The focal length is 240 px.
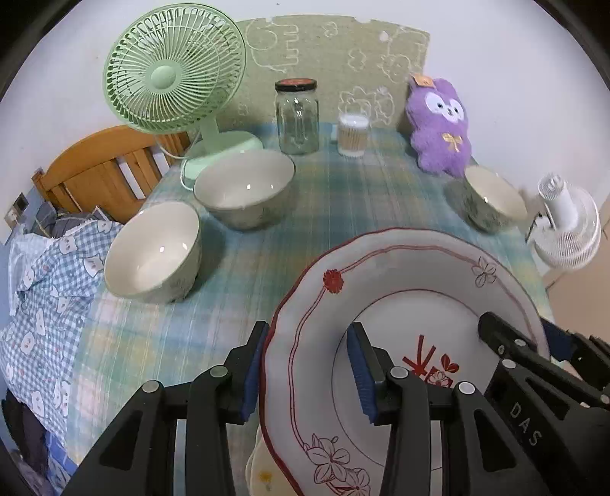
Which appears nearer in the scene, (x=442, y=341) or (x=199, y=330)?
(x=442, y=341)

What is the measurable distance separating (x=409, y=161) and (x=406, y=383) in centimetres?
44.4

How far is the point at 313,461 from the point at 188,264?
185mm

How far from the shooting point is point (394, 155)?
16.04 inches

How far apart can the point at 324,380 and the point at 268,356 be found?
3.2cm

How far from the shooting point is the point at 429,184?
35.8 cm

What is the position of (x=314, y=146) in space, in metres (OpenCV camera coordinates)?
(0.012, -0.222, 0.397)

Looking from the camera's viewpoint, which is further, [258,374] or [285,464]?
[258,374]

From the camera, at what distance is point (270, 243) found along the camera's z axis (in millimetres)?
285

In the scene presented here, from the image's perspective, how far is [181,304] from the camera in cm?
24.0

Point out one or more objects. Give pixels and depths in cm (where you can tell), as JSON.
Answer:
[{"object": "wooden chair", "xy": [99, 176]}, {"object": "glass jar", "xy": [297, 116]}, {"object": "purple plush", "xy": [439, 126], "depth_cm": 32.3}, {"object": "green fan", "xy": [172, 76]}]

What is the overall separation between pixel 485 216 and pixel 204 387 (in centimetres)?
35.5

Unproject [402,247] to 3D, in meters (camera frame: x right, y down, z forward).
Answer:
(0.058, -0.011, 0.135)

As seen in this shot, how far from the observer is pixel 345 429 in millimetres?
94

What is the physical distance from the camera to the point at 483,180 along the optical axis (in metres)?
0.287

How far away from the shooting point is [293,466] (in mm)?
66

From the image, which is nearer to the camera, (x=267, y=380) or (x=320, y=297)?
(x=267, y=380)

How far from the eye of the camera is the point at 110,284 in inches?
6.86
